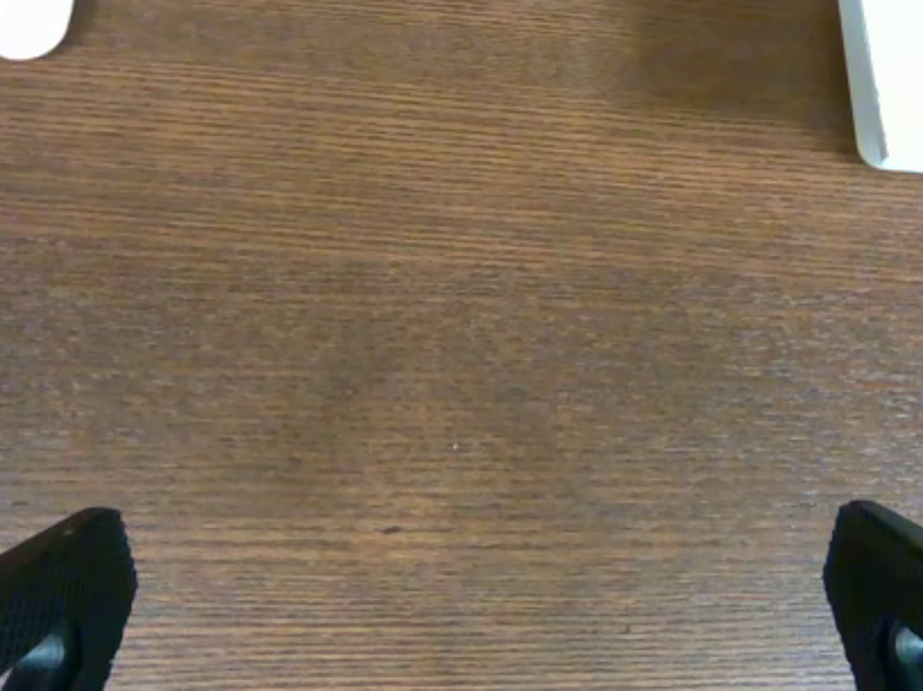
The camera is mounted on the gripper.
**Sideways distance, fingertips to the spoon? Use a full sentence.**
I need to move sideways to line up with the spoon, and the move is 4.7in left.

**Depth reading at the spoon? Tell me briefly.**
The z-distance from the camera to the spoon is 7.5in.

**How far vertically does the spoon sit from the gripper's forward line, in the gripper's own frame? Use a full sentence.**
The vertical component of the spoon's offset from the gripper axis, in the wrist image, is 2.1in up.

